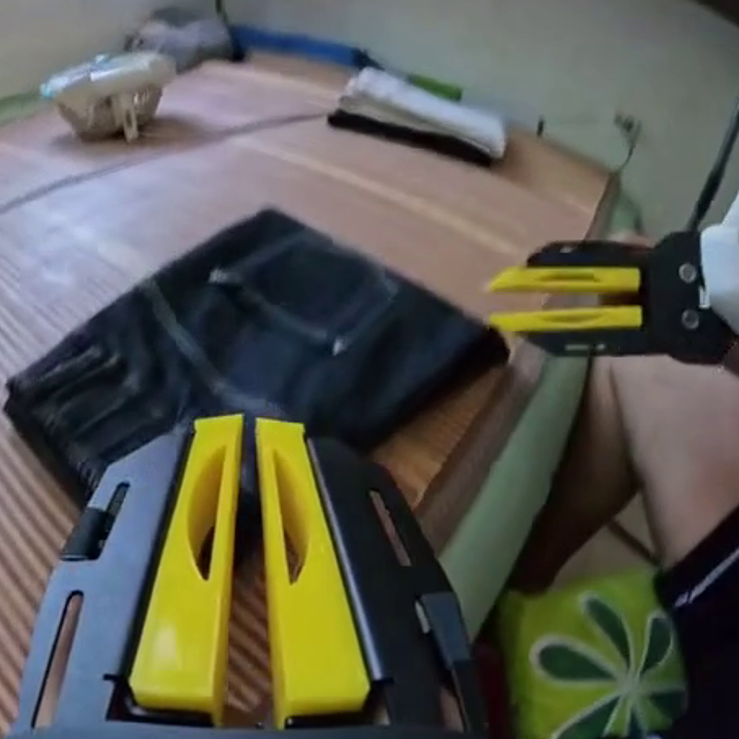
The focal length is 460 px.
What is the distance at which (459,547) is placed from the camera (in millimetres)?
430

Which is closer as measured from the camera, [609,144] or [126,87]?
[126,87]

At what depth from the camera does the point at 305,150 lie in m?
1.045

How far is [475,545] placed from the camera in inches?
17.52

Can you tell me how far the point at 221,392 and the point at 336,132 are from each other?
1.059 metres

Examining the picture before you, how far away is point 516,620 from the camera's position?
21.26 inches

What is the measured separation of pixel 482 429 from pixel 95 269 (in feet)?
1.818

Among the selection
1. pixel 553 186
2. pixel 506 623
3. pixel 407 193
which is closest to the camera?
pixel 506 623

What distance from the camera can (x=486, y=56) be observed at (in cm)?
189.7

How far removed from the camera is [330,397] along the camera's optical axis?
1.364ft

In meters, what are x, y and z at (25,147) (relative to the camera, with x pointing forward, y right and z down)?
(0.928, -0.882, -0.647)

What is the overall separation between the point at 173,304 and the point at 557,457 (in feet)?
1.759

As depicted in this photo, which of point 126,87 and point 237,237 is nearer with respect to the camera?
point 237,237

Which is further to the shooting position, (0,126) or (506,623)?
(0,126)

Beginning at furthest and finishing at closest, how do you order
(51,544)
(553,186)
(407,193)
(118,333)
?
(553,186), (407,193), (118,333), (51,544)

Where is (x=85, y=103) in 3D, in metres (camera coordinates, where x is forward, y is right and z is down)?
(0.945, -0.693, -0.738)

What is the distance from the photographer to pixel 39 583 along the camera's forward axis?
267mm

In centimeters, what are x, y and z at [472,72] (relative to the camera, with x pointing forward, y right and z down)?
(196.6, 56.3, -139.3)

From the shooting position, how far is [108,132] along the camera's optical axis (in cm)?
106.0

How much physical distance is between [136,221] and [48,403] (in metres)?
0.462

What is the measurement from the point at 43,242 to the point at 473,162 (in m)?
1.083

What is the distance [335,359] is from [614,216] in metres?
1.217

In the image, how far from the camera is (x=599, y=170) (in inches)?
64.54
